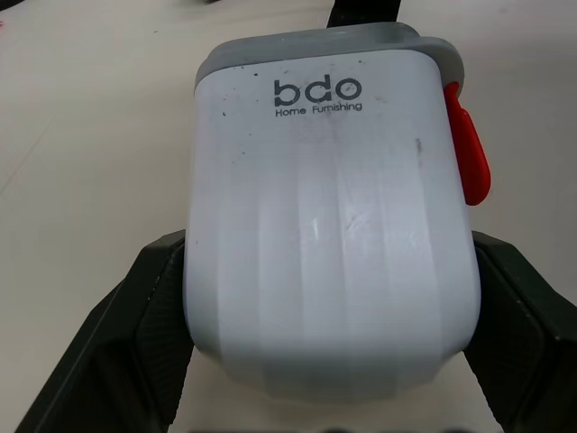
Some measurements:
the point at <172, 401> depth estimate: 3 in.
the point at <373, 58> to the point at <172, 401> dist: 3 in.
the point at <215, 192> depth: 3 in.
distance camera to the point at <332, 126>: 3 in.
